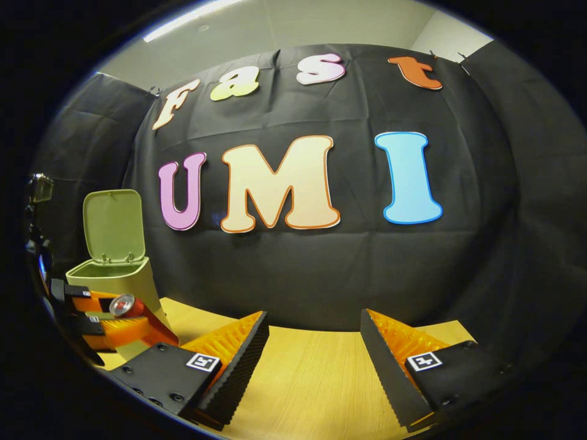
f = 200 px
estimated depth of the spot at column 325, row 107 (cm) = 53.3
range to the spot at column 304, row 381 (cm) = 26.4
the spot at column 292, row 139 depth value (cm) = 54.7
